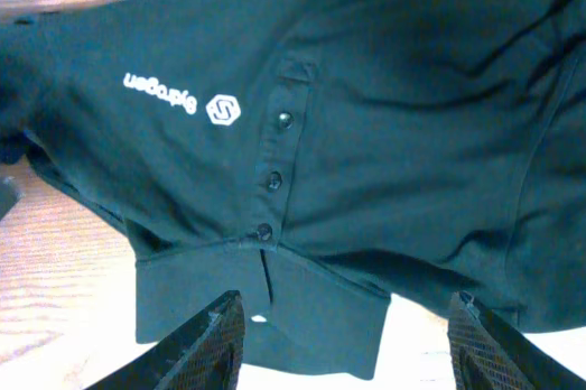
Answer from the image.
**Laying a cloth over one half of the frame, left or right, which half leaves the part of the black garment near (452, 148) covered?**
right

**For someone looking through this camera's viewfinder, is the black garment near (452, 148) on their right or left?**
right

